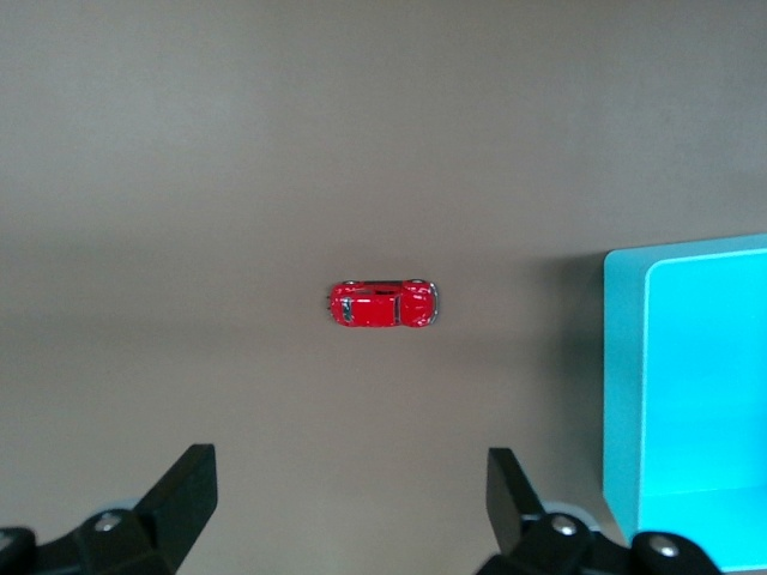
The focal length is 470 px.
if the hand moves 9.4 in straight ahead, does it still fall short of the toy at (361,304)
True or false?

true

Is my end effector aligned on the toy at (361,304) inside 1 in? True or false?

true

